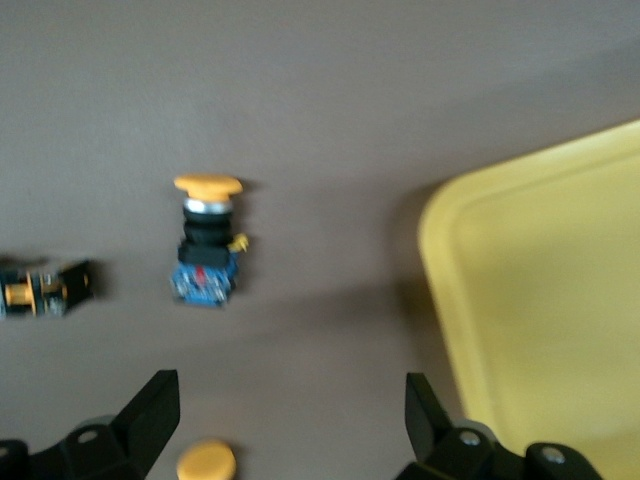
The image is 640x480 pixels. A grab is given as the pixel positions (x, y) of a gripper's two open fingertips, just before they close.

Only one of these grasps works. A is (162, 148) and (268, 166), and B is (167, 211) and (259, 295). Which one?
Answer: B

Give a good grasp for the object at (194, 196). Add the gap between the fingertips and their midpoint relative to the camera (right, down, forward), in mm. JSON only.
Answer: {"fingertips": [[164, 224], [271, 249]], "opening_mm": 72, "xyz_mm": [-69, -3, 252]}

